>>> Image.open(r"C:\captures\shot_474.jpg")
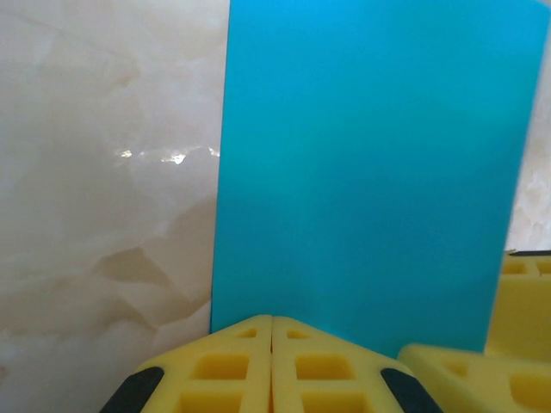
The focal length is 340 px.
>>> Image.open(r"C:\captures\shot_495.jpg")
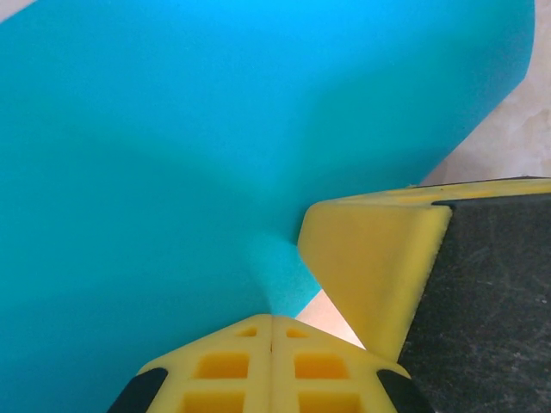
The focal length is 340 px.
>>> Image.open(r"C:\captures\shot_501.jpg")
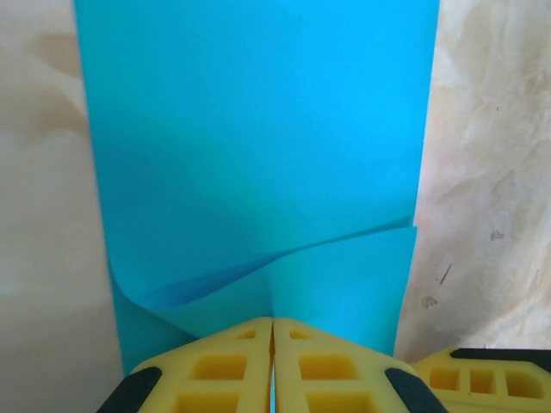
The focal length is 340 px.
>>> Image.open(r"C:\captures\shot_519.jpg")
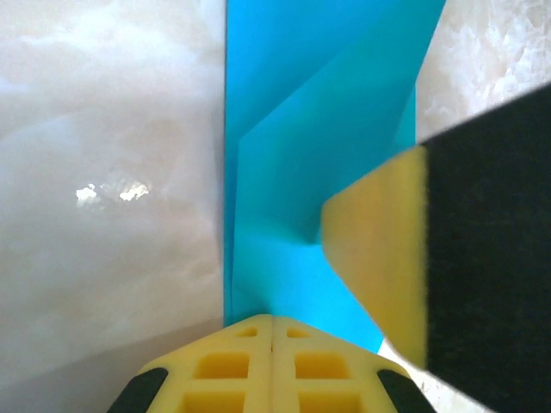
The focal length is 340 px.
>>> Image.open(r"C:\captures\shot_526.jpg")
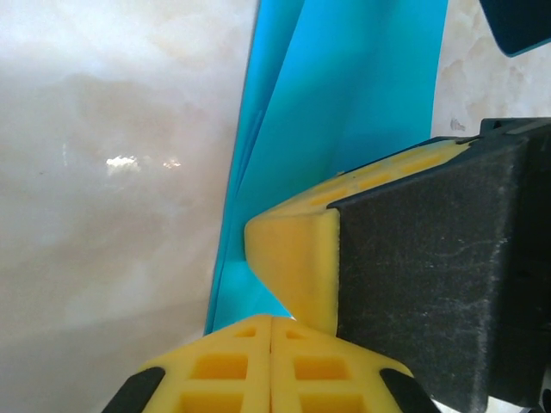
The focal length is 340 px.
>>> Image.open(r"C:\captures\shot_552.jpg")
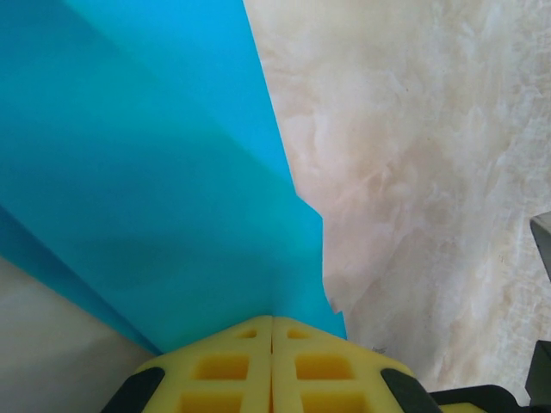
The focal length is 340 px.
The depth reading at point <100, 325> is 6.7 centimeters.
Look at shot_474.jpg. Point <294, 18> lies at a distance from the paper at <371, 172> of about 4.4 centimeters.
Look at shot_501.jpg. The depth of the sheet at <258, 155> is 7.9 centimeters.
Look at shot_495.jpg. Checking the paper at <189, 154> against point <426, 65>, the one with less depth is the paper at <189, 154>.
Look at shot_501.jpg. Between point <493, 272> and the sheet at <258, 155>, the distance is 14.9 centimeters.
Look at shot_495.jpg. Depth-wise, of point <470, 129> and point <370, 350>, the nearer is point <370, 350>.
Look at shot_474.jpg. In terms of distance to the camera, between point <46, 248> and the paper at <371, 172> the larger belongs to the paper at <371, 172>.
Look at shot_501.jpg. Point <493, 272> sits 16.6 centimeters from the camera.
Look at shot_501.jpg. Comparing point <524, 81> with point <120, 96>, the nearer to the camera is point <120, 96>.
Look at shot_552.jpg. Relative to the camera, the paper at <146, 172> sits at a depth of 6.6 centimeters.
